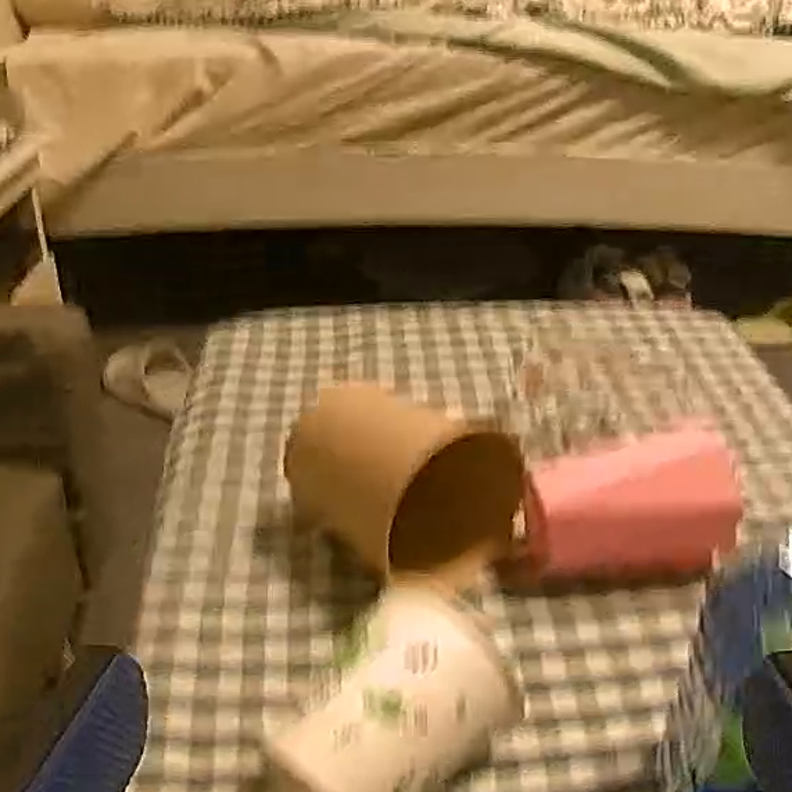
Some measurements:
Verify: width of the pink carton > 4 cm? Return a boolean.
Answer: True
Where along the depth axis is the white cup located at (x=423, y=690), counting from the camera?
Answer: 27.9 cm
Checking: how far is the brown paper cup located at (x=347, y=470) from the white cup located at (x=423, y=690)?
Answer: 12.1 cm
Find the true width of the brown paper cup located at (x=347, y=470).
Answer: 7.3 cm
